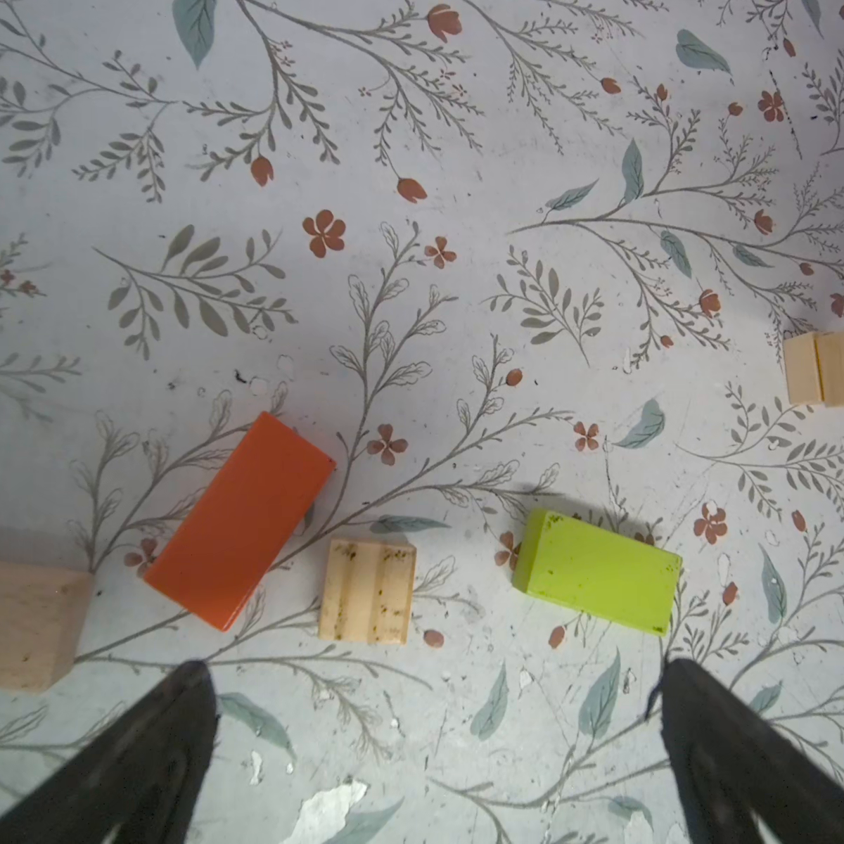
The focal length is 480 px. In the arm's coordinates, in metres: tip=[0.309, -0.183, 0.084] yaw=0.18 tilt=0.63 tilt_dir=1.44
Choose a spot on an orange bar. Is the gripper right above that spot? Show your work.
Orange bar: at (237, 529)
Spot straight below the gripper: (397, 605)
Error right in the image: about -0.051 m
Error up in the image: about 0.026 m
Image right, in the arm's axes = (cos(yaw), sin(yaw)) = (cos(0.18), sin(0.18)) = (0.984, 0.179)
Image up, in the arm's axes = (-sin(yaw), cos(yaw)) = (-0.179, 0.984)
Move = error right * image right + error up * image up = -0.051 * (0.984, 0.179) + 0.026 * (-0.179, 0.984) = (-0.055, 0.016) m
Target = tip + move = (0.309, -0.183) + (-0.055, 0.016) = (0.254, -0.167) m
Length of the move = sqrt((-0.055)^2 + 0.016^2) = 0.057 m
Lined up (within 0.02 m)? 0.057 >= 0.02, so no
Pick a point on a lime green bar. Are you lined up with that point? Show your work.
Lime green bar: at (584, 567)
Spot straight below the gripper: (397, 605)
Error right in the image: about 0.069 m
Error up in the image: about 0.010 m
Image right, in the arm's axes = (cos(yaw), sin(yaw)) = (cos(0.18), sin(0.18)) = (0.984, 0.179)
Image up, in the arm's axes = (-sin(yaw), cos(yaw)) = (-0.179, 0.984)
Move = error right * image right + error up * image up = 0.069 * (0.984, 0.179) + 0.010 * (-0.179, 0.984) = (0.066, 0.022) m
Target = tip + move = (0.309, -0.183) + (0.066, 0.022) = (0.375, -0.161) m
Length of the move = sqrt(0.066^2 + 0.022^2) = 0.070 m
Lined up (within 0.02 m)? 0.070 >= 0.02, so no
